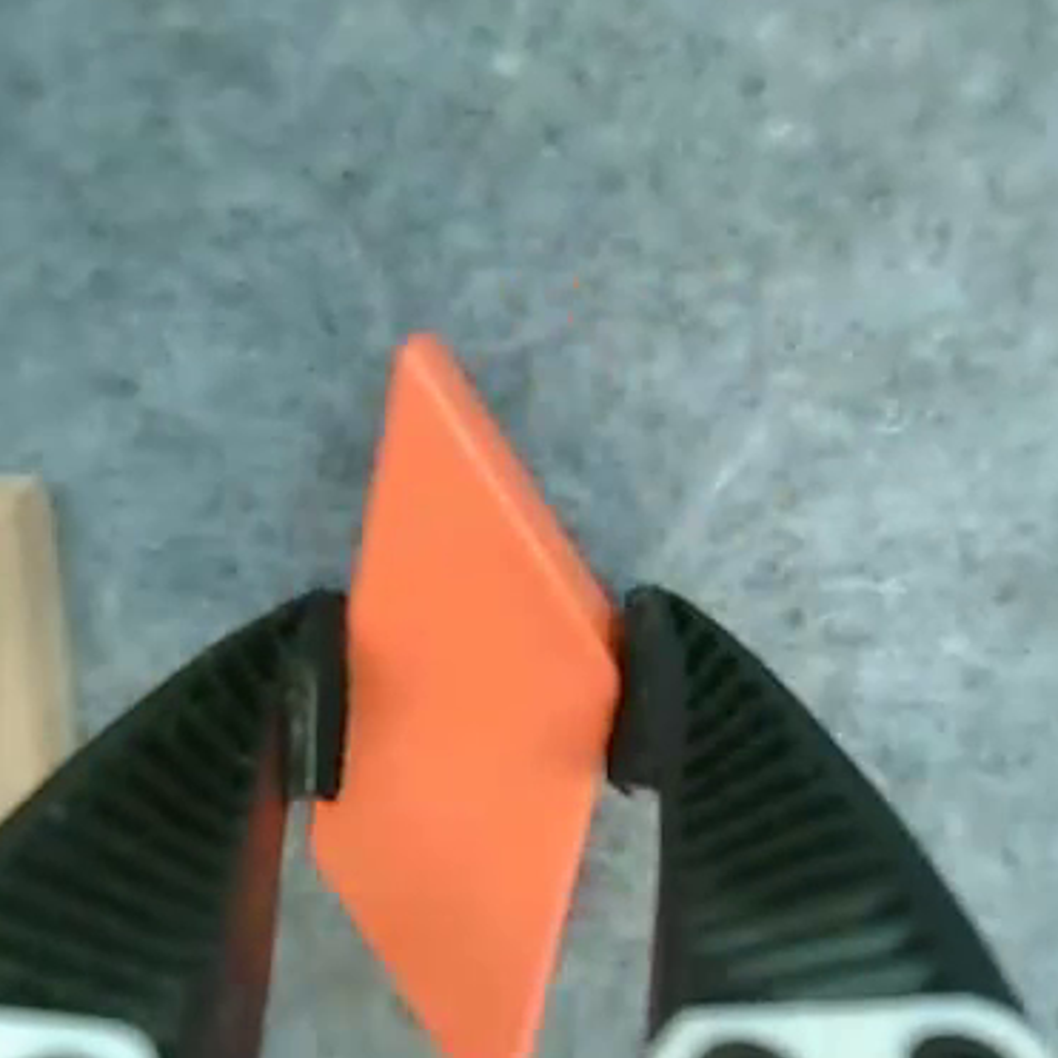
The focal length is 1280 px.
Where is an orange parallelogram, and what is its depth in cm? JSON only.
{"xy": [449, 839], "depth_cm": 11.7}
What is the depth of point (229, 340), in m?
0.121
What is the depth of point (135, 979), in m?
0.079
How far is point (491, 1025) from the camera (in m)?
0.123
